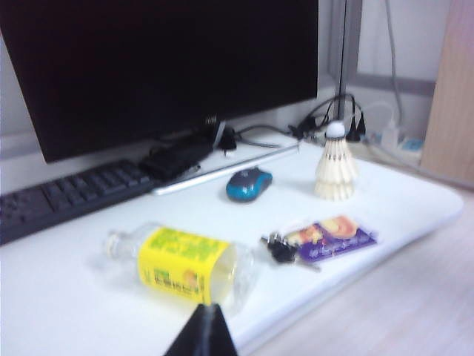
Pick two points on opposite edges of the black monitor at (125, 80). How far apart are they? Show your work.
Actual size ~ 54.1 cm
Endpoints: (18, 80), (316, 80)
Apparent size = 316 - 18 = 298 px
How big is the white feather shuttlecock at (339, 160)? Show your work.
Actual size ~ 9.4 cm
Endpoints: (330, 199), (345, 138)
Apparent size = sqrt((345 - 330)**2 + (199 - 138)**2) = 63 px
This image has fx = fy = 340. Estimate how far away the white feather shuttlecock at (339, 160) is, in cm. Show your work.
Depth = focal length * actual size / apparent size = 340 * 9.4 / 63 = 50.7 cm
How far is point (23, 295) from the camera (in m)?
0.358
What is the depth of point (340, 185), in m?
0.504
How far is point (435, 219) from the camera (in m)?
0.449
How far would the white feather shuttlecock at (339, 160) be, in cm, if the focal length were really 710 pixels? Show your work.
Depth = focal length * actual size / apparent size = 710 * 9.4 / 63 = 105.9 cm
